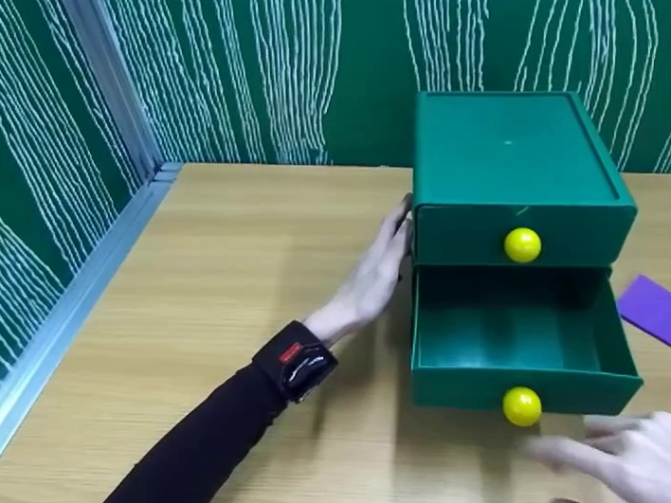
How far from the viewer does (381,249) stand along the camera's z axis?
18.95 inches

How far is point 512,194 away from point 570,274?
0.165m

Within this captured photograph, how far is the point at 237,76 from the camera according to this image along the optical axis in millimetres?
790

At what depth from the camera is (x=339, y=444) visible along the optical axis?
0.509 meters

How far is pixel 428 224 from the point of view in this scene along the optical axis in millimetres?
427

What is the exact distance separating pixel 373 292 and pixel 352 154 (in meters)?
0.454

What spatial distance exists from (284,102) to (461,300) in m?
0.468

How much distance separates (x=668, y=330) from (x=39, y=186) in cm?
81.9

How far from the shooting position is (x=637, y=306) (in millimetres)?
572

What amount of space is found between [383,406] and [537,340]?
0.566 feet

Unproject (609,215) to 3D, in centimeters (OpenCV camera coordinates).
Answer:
(23.2, -3.1, 40.2)

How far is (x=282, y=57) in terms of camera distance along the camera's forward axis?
0.753 meters

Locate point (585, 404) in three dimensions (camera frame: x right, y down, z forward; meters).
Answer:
(0.210, 0.129, 0.407)

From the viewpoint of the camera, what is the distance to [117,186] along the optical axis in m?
0.894

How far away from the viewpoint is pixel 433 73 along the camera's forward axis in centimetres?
72.2

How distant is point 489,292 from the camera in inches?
20.30

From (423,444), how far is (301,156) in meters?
0.546

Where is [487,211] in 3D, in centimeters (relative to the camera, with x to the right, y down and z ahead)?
(13.0, -3.4, 41.6)
